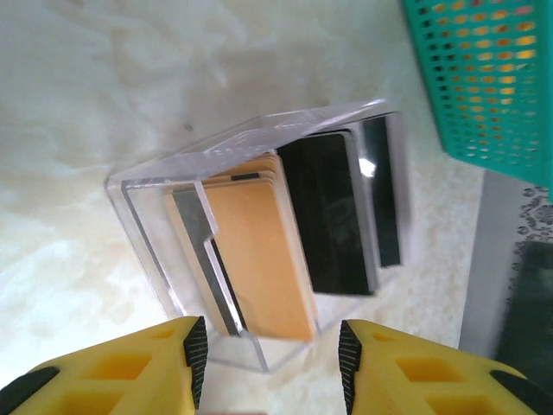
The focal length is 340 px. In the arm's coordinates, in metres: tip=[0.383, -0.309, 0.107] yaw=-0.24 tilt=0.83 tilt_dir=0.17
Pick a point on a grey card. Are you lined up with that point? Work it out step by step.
Grey card: at (191, 216)
Spot straight below the gripper: (135, 262)
Gap right in the image ≈ 0.019 m
Gap up in the image ≈ 0.022 m
Image right, in the arm's axes = (cos(yaw), sin(yaw)) = (cos(-0.24), sin(-0.24)) = (0.971, -0.238)
Image up, in the arm's axes = (-sin(yaw), cos(yaw)) = (0.238, 0.971)
Move = gap right × image right + gap up × image up = 0.019 × (0.971, -0.238) + 0.022 × (0.238, 0.971) = (0.024, 0.017) m
Goal = tip + move = (0.383, -0.309) + (0.024, 0.017) = (0.407, -0.292) m
Distance to move = √(0.024² + 0.017²) = 0.029 m
Lined up (within 0.02 m)? 0.029 ≥ 0.02, so no
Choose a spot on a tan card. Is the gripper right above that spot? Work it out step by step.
Tan card: at (263, 259)
Spot straight below the gripper: (135, 262)
Gap right in the image ≈ 0.037 m
Gap up in the image ≈ 0.004 m
Image right, in the arm's axes = (cos(yaw), sin(yaw)) = (cos(-0.24), sin(-0.24)) = (0.971, -0.238)
Image up, in the arm's axes = (-sin(yaw), cos(yaw)) = (0.238, 0.971)
Move = gap right × image right + gap up × image up = 0.037 × (0.971, -0.238) + 0.004 × (0.238, 0.971) = (0.037, -0.005) m
Goal = tip + move = (0.383, -0.309) + (0.037, -0.005) = (0.420, -0.314) m
Distance to move = √(0.037² + (-0.005)²) = 0.037 m
Lined up (within 0.02 m)? 0.037 ≥ 0.02, so no
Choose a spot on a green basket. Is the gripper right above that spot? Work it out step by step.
Green basket: at (484, 86)
Spot straight below the gripper: (135, 262)
Gap right in the image ≈ 0.266 m
Gap up in the image ≈ 0.107 m
Image right, in the arm's axes = (cos(yaw), sin(yaw)) = (cos(-0.24), sin(-0.24)) = (0.971, -0.238)
Image up, in the arm's axes = (-sin(yaw), cos(yaw)) = (0.238, 0.971)
Move = gap right × image right + gap up × image up = 0.266 × (0.971, -0.238) + 0.107 × (0.238, 0.971) = (0.284, 0.041) m
Goal = tip + move = (0.383, -0.309) + (0.284, 0.041) = (0.667, -0.268) m
Distance to move = √(0.284² + 0.041²) = 0.287 m
Lined up (within 0.02 m)? 0.287 ≥ 0.02, so no
